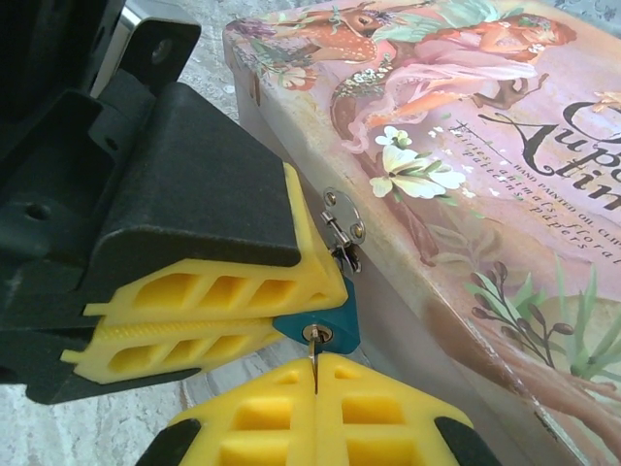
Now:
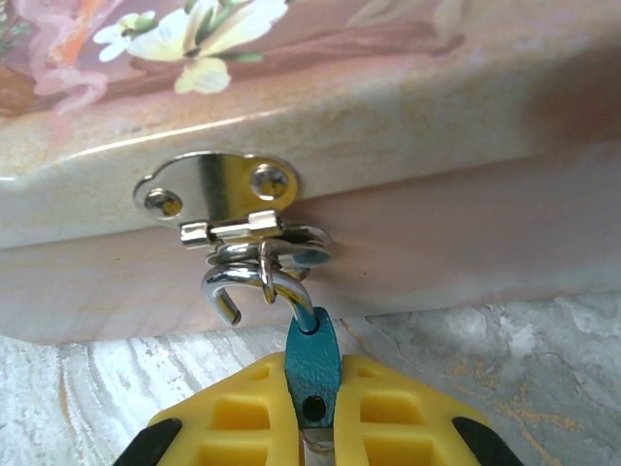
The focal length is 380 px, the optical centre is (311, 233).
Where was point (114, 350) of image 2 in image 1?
[232, 369]
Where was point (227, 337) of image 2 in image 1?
hidden
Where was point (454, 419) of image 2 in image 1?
on the gripper
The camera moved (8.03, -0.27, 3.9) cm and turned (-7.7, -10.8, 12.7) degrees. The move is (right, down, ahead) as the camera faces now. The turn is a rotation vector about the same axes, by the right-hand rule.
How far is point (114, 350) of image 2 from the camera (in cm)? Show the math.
Same point in image 1: (232, 369)
Lens distortion: small
Corrected for the turn = (232, 369) rotated by (7.7, 10.8, -12.7) degrees = (330, 318)
Shift in x = 330 − 114 = 216 px
Pixels from centre = 330 − 311 = 19 px
Depth = (focal length × move right − pixels from centre × move ahead) / shift = (380 × 8.03 − 19 × 3.9) / 216 = (3051.4 − 74.1) / 216 = 2977.3 / 216 = 13.8 cm
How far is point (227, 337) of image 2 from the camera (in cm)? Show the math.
Same point in image 1: hidden, so can't triangulate
Depth by eye ≈ 12.8 cm
